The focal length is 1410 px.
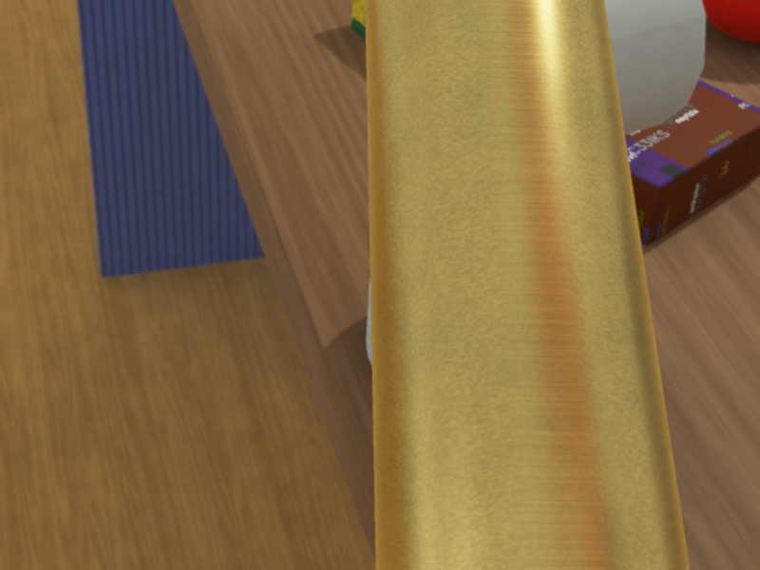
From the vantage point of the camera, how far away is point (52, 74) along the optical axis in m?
1.996

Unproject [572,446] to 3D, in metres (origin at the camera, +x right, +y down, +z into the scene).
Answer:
(0.033, 0.027, 0.239)

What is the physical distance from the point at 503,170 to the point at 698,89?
39.2cm

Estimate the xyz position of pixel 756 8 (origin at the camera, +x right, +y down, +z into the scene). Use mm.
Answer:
(187, -138, 702)

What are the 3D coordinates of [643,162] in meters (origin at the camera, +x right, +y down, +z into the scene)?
(0.110, -0.051, 0.587)

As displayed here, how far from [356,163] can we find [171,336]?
959 millimetres

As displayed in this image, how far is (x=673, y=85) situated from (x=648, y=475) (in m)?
0.227

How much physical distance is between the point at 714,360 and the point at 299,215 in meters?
0.182

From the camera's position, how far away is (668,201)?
1.922ft

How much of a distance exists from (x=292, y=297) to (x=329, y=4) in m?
0.242

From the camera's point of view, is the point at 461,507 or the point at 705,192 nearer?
the point at 461,507

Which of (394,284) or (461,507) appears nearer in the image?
(461,507)

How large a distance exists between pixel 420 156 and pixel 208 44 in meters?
0.450

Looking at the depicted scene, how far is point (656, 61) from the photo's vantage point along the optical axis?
1.423 ft

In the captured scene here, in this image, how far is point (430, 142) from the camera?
281mm

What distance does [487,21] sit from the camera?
11.55 inches

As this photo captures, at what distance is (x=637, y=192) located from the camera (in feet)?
1.913

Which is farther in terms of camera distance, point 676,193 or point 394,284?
point 676,193

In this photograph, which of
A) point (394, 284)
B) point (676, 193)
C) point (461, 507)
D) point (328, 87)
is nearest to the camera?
point (461, 507)

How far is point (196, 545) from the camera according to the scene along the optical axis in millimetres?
1322

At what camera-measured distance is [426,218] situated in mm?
273

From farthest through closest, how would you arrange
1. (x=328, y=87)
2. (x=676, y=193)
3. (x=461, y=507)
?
(x=328, y=87)
(x=676, y=193)
(x=461, y=507)

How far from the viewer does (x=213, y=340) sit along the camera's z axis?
155.7cm
